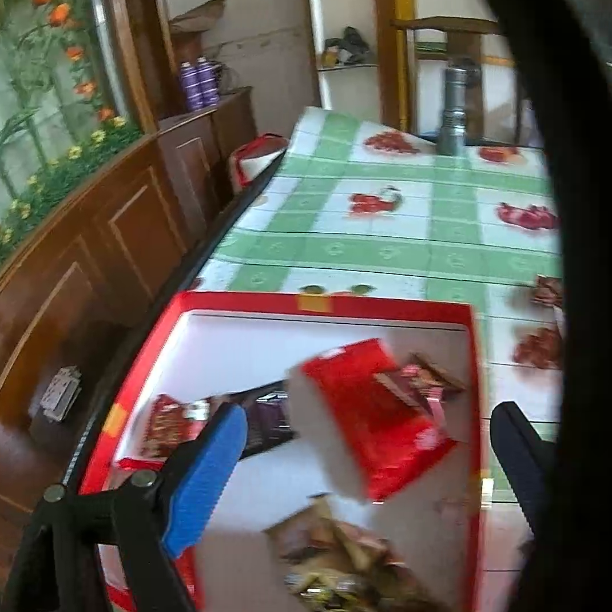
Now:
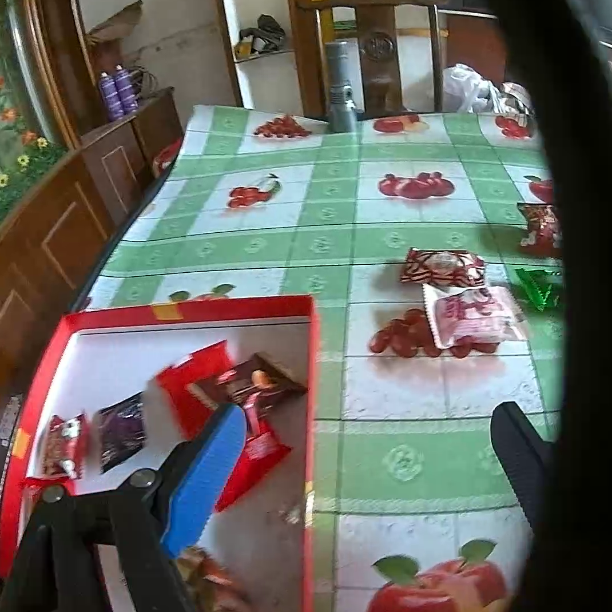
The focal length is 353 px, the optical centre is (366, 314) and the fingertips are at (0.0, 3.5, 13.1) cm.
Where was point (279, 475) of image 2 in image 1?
[446, 466]
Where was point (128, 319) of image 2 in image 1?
[261, 305]
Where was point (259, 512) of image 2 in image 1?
[425, 500]
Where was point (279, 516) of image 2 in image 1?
[447, 504]
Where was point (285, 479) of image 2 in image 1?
[451, 470]
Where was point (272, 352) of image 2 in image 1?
[429, 353]
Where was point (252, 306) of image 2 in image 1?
[410, 308]
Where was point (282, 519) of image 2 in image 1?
[450, 507]
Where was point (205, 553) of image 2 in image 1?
[385, 540]
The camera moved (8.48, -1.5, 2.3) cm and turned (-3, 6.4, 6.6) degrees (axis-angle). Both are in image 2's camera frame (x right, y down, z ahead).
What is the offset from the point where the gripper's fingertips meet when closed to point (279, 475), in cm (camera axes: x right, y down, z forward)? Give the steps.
In image 1: (446, 466)
Lens distortion: too large to triangulate
Estimated depth ≈ 18.7 cm
Right of the camera ≈ -5.1 cm
Down from the camera ≈ 9.5 cm
Offset = (right, down, depth) - fingertips = (-5.1, 9.5, 18.7) - (0.0, 3.5, 13.1) = (-5.1, 6.0, 5.6) cm
Between the fingers? no
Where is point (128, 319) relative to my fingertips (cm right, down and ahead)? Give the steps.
In image 1: (261, 305)
Lens distortion: too large to triangulate
Estimated depth ≈ 25.4 cm
Right of the camera ≈ -20.5 cm
Down from the camera ≈ 0.5 cm
Offset = (right, down, depth) - fingertips = (-20.5, 0.5, 25.4) - (0.0, 3.5, 13.1) = (-20.5, -3.0, 12.3) cm
Between the fingers? no
